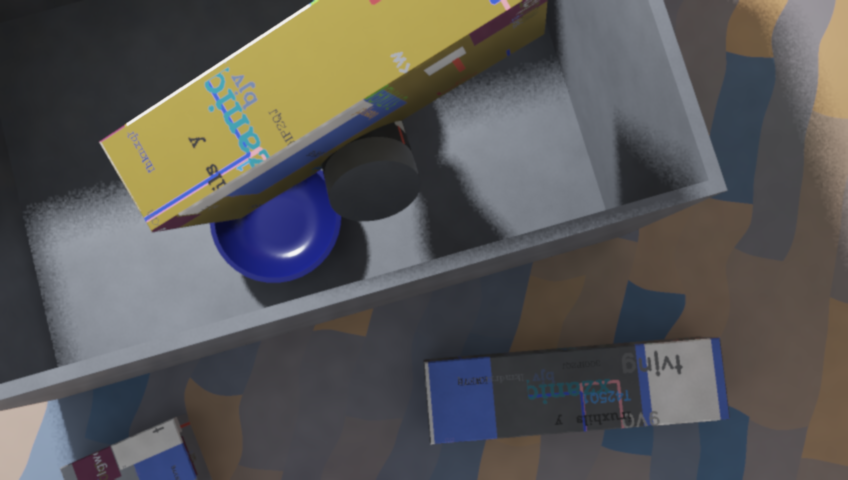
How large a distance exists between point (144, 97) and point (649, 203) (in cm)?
34.3

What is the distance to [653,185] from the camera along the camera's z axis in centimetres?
39.0

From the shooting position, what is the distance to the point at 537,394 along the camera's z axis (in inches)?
17.41

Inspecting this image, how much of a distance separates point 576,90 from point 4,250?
368 millimetres

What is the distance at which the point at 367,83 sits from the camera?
27.8 centimetres

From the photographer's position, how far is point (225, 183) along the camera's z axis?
0.289 meters

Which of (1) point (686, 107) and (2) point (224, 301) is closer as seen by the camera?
(1) point (686, 107)

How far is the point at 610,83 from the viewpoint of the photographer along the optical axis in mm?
411

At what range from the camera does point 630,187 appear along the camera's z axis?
42.7cm

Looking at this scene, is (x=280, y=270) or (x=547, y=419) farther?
(x=280, y=270)

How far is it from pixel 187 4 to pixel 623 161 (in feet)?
1.006

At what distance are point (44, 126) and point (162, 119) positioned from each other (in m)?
0.256

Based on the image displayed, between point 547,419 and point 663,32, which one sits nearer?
point 663,32

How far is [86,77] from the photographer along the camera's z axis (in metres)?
0.499

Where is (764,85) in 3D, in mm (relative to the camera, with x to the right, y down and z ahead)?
(229, -104, 502)

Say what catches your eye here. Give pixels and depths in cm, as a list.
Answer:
- bowl [281, 234]: 48.3 cm

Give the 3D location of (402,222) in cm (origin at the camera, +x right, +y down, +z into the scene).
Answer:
(-1.4, -1.1, 48.8)

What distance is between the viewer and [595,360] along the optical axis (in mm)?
444
